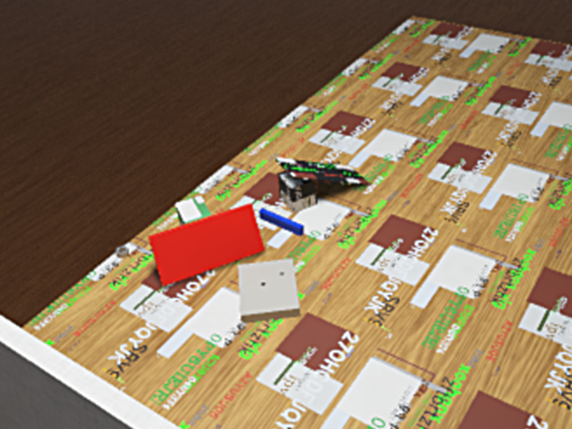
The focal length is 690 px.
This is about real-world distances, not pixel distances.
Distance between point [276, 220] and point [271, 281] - 6.0 inches
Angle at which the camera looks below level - 39°
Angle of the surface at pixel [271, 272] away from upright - 90°
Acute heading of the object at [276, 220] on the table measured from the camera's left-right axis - 37°
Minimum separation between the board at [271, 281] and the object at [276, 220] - 2.9 inches
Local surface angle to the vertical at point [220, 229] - 28°
